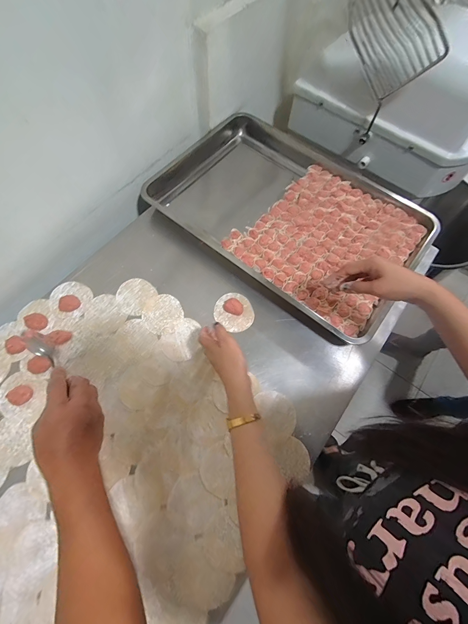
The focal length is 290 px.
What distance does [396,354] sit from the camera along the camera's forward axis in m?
1.381

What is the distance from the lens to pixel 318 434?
51.2 centimetres

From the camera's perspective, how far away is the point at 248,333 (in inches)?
22.38

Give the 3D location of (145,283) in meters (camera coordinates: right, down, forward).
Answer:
(-0.189, -0.062, 0.612)

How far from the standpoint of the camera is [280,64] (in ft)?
2.583

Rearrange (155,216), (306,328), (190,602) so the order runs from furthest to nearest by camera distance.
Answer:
(155,216)
(306,328)
(190,602)

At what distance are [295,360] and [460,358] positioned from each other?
255mm

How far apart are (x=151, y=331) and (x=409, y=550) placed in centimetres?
48.9

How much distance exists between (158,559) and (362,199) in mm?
809

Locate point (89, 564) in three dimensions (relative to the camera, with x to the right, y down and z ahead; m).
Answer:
(-0.159, 0.278, 0.317)

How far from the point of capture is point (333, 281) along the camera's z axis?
46.9 cm

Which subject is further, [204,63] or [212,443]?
[204,63]

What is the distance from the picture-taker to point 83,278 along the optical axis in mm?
605

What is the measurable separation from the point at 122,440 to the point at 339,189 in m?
0.716

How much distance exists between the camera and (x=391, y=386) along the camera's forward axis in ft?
4.407

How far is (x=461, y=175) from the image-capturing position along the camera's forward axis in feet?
2.459

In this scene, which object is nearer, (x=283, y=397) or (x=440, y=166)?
(x=283, y=397)

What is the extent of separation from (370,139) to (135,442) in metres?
0.920

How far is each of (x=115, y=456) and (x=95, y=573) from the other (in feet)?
0.589

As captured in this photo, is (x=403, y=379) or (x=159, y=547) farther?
(x=403, y=379)

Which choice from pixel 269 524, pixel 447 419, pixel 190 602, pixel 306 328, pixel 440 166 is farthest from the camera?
pixel 447 419

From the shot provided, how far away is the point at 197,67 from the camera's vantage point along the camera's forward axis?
2.012 ft

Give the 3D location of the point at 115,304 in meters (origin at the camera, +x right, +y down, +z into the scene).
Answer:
(-0.244, -0.016, 0.592)
